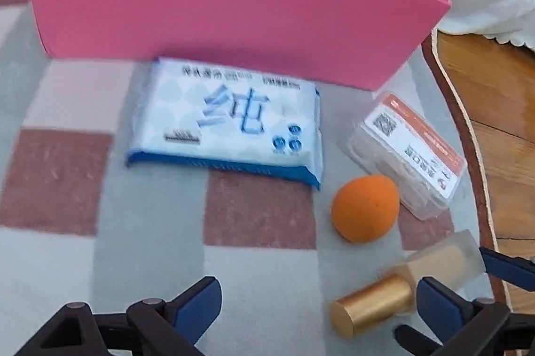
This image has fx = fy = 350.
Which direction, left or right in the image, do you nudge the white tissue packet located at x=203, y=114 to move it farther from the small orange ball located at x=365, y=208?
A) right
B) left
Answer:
B
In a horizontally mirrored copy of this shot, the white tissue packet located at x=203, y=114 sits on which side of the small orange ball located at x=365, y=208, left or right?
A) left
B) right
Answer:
B
